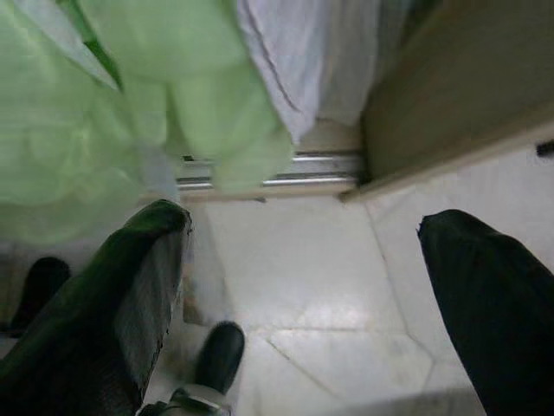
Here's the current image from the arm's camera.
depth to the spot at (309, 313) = 0.66 m
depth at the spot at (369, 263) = 0.69 m
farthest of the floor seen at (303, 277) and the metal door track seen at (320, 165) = The floor
